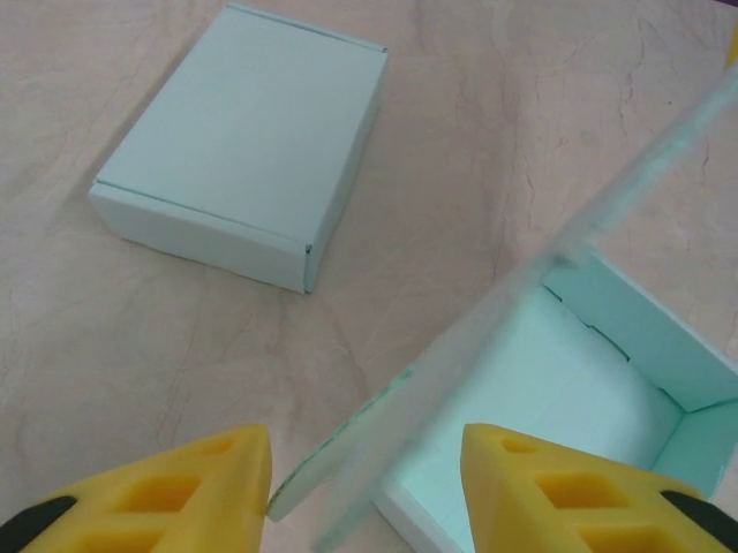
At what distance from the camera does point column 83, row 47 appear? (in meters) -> 0.289 m.
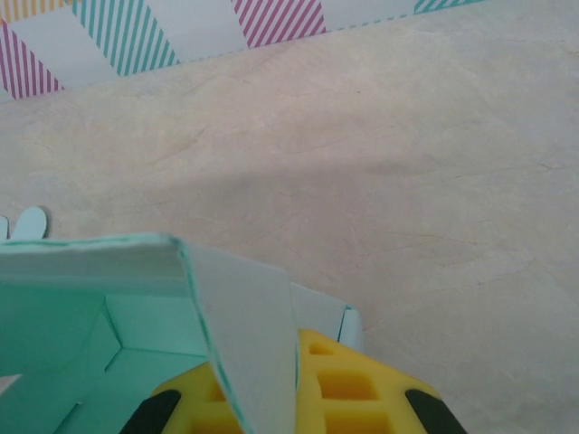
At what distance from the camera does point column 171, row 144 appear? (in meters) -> 0.321 m.
